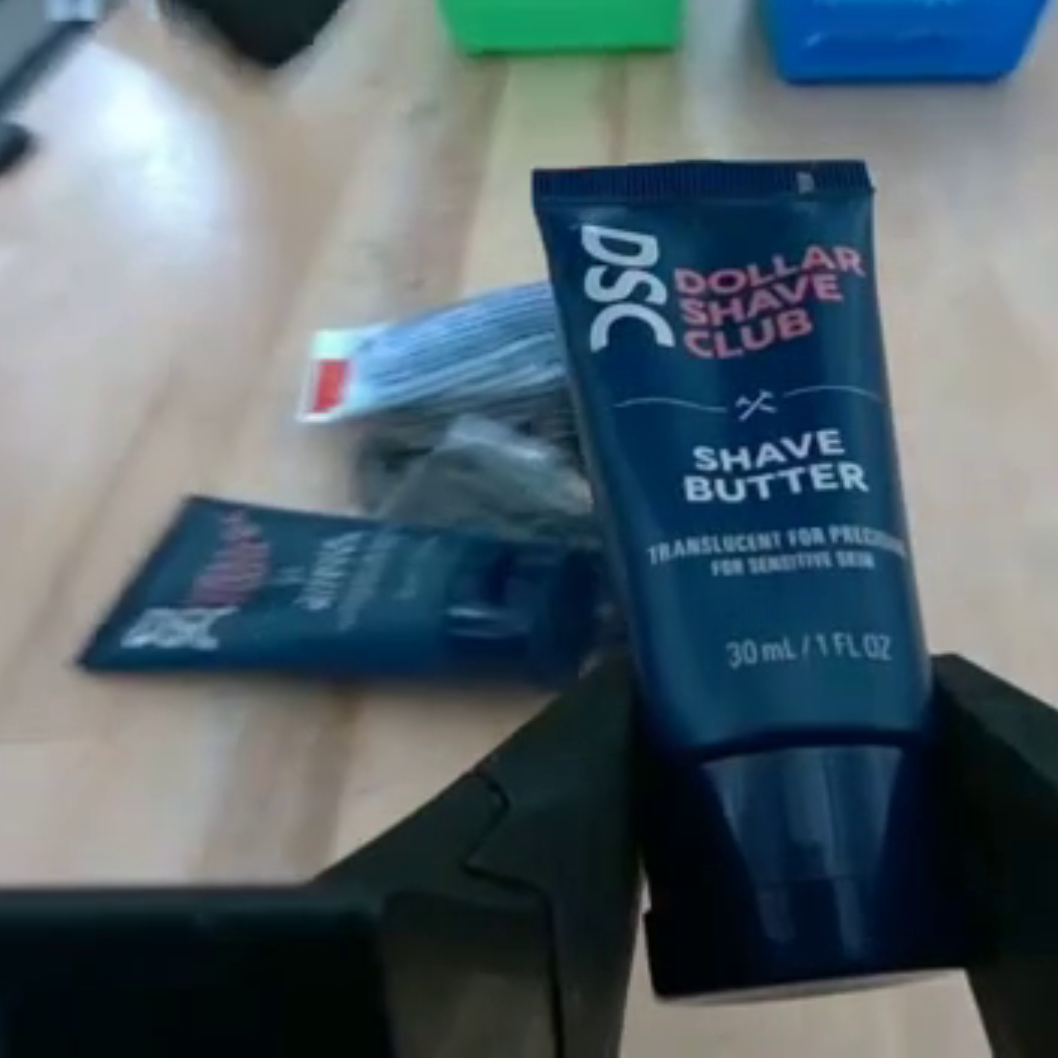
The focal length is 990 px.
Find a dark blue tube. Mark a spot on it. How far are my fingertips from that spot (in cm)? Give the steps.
Where the fingertips would meet: pixel (769, 691), depth ≈ 10.9 cm
Dark blue tube: pixel (736, 426), depth ≈ 9.6 cm
Forward = object depth - fingertip depth = 9.6 - 10.9 = -1.3 cm
Right of the fingertips ≈ -0.4 cm
Down from the fingertips ≈ -2.8 cm
Distance = sqrt(forward^2 + right^2 + down^2) = sqrt((-1.3)^2 + (-0.4)^2 + (-2.8)^2) = 3.1 cm
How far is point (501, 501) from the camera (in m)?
0.222
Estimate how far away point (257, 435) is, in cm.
24.1
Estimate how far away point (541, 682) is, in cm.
17.9
